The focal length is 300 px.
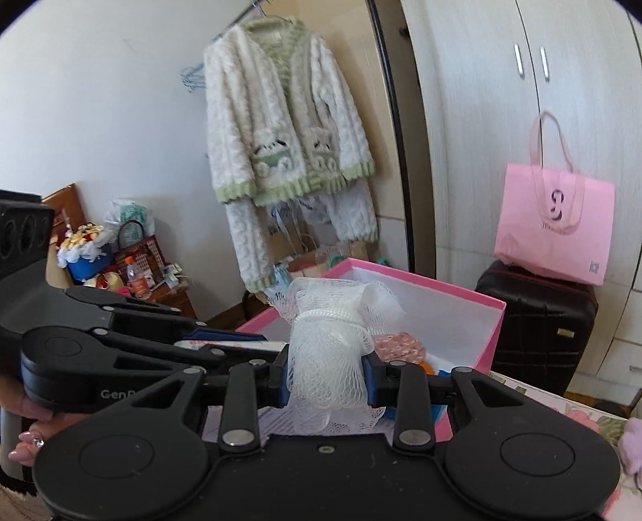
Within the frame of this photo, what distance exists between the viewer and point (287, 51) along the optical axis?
757 millimetres

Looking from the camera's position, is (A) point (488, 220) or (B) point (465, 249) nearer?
(A) point (488, 220)

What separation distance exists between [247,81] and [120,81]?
29.47 inches

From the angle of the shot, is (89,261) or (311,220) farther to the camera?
(311,220)

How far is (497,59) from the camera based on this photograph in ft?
1.714

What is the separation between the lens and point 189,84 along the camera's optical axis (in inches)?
37.09

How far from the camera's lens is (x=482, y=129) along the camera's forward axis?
2.191 feet

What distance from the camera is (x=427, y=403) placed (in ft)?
0.229

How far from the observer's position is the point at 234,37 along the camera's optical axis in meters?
0.653

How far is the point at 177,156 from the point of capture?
3.901ft

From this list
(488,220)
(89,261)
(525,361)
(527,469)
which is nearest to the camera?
(527,469)

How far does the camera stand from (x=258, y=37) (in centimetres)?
69.3

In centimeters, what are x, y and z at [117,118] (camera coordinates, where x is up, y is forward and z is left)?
(73.2, 92.7, 91.4)

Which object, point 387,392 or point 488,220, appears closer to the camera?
point 387,392

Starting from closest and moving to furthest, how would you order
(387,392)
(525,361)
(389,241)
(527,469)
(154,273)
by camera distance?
(527,469)
(387,392)
(525,361)
(154,273)
(389,241)

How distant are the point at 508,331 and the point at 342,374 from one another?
2.406 feet

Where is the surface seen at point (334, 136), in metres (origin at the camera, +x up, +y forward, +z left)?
(0.519, 0.959, -0.033)

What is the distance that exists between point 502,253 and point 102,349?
0.798 m

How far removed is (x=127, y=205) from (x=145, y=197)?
0.125m

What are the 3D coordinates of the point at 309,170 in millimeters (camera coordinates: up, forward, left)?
(364, 909, 51)

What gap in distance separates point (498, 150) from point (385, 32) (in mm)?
614

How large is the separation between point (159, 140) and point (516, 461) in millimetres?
1494

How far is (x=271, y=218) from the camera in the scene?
144.5cm
